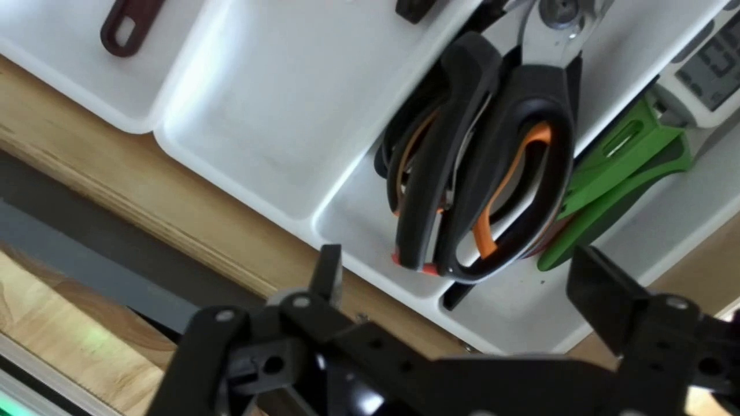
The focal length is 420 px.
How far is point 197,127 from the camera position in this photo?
0.246 m

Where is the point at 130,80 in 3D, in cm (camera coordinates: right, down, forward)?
(-13.6, -7.3, 23.9)

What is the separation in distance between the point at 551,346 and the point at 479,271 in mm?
117

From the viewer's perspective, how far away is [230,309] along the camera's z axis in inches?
4.29

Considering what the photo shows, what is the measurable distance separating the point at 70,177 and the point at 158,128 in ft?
0.152

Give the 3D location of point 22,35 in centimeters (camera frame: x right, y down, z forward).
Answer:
(-17.8, -8.9, 21.6)

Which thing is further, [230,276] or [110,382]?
[110,382]

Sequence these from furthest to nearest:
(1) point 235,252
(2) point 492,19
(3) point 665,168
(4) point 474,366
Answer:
(3) point 665,168
(1) point 235,252
(2) point 492,19
(4) point 474,366

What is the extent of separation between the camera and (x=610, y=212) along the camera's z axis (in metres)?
0.270

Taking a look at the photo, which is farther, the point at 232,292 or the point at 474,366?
the point at 232,292

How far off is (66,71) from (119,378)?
0.832 ft

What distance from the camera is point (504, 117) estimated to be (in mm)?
190

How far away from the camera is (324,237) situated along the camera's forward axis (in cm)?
25.3

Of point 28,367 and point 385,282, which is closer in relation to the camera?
point 385,282

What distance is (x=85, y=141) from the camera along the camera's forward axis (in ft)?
0.717

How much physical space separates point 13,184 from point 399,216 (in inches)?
6.91

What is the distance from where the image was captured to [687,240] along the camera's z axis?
0.805 ft

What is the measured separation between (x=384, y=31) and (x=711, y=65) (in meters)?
0.178

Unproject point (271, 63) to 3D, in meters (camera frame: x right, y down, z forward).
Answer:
(-0.058, -0.084, 0.244)

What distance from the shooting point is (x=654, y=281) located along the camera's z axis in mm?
257

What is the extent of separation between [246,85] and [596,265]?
206 mm

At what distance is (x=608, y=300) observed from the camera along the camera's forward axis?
5.22 inches

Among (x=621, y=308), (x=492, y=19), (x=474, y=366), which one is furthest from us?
(x=492, y=19)
